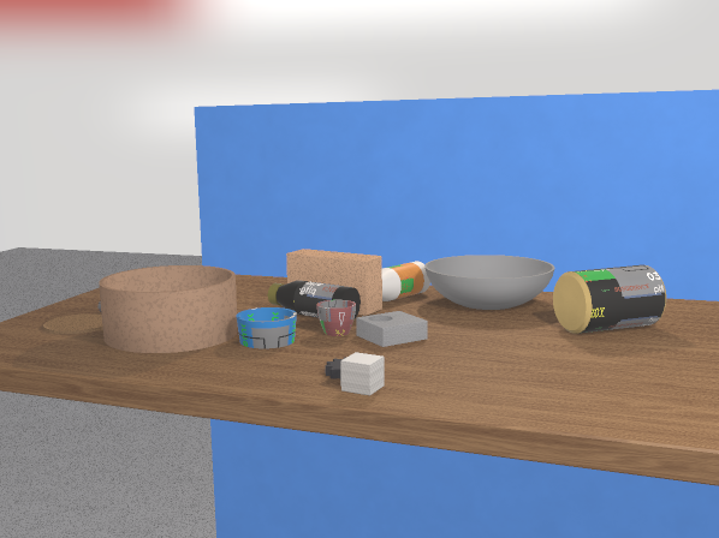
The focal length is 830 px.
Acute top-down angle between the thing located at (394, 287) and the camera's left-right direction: 46 deg
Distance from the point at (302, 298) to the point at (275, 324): 0.136 m
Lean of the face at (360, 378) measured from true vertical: 0 deg
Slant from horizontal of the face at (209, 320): 89 deg
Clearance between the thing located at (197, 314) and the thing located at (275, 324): 0.010 m
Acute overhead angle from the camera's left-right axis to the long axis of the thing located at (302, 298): 34 deg
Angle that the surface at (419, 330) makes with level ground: 90 deg
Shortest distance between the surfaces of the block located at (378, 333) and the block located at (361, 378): 0.128 m
